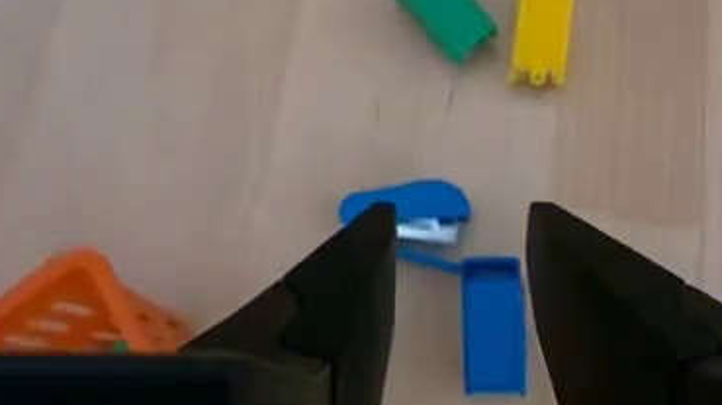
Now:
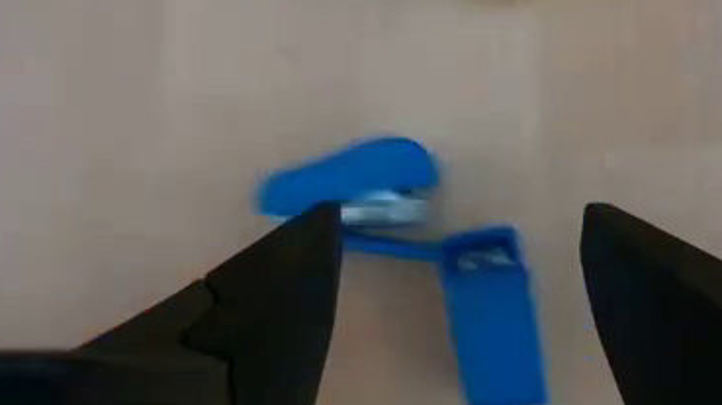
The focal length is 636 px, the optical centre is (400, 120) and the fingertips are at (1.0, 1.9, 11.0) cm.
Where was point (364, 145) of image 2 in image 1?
[418, 183]
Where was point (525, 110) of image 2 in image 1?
[539, 177]
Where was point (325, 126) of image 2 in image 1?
[391, 166]
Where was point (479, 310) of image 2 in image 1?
[484, 314]
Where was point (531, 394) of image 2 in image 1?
[513, 382]
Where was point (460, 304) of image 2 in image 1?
[471, 308]
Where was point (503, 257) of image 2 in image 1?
[509, 279]
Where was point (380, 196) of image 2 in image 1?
[426, 222]
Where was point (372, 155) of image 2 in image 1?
[423, 190]
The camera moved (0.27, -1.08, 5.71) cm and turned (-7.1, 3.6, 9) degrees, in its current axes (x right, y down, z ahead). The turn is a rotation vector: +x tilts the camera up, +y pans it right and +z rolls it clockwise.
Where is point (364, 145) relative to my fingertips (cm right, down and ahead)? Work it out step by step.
Same point in image 1: (418, 183)
Lens distortion: small
With the camera's turn undone = (418, 183) rotated by (7.1, -3.6, -9) degrees = (382, 104)
Shift in y = 104 − 145 = -41 px
Pixels from centre = 104 − 120 = -16 px
Depth = (focal length × move down − pixels from centre × move ahead) ÷ shift = (636 × (-1.08) − (-16) × 5.71) ÷ (-41) = (-686.88 − (-91.36)) ÷ (-41) = -595.52 ÷ (-41) = 14.5 cm
Right of the camera = (x − centre x) × depth ÷ focal length = (364 − 400) × 14.5 ÷ 636 = -0.8 cm
Down from the camera = (y − centre y) × depth ÷ focal length = (145 − 120) × 14.5 ÷ 636 = 0.6 cm
From the fingertips = (right, down, depth) − fingertips = (-0.8, 0.6, 14.5) − (1.0, 1.9, 11.0) = (-1.8, -1.3, 3.5) cm
Between the fingers? no
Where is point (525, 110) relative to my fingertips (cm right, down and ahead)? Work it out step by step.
Same point in image 1: (539, 177)
Lens distortion: small
With the camera's turn undone = (539, 177) rotated by (7.1, -3.6, -9) degrees = (499, 79)
Shift in y = 79 − 110 = -31 px
Pixels from centre = 79 − 120 = -41 px
Depth = (focal length × move down − pixels from centre × move ahead) ÷ shift = (636 × (-1.08) − (-41) × 5.71) ÷ (-31) = (-686.88 − (-234.11)) ÷ (-31) = -452.77 ÷ (-31) = 14.6 cm
Right of the camera = (x − centre x) × depth ÷ focal length = (525 − 400) × 14.6 ÷ 636 = 2.9 cm
Down from the camera = (y − centre y) × depth ÷ focal length = (110 − 120) × 14.6 ÷ 636 = -0.2 cm
From the fingertips = (right, down, depth) − fingertips = (2.9, -0.2, 14.6) − (1.0, 1.9, 11.0) = (1.9, -2.1, 3.6) cm
Between the fingers? no
